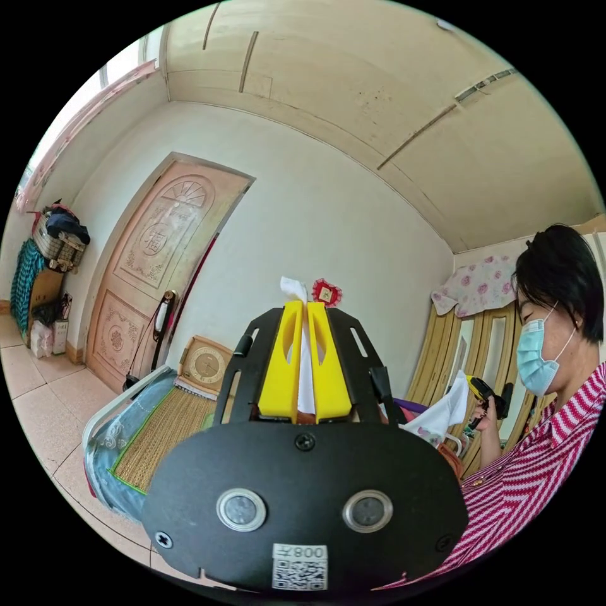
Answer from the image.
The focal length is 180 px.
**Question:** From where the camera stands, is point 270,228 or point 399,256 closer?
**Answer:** Point 270,228

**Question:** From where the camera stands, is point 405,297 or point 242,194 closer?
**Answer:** Point 242,194

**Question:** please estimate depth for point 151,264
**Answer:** 144 centimetres

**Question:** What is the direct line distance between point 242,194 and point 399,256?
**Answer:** 227 centimetres

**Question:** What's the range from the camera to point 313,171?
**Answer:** 200 centimetres

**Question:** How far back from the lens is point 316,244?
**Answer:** 191 centimetres

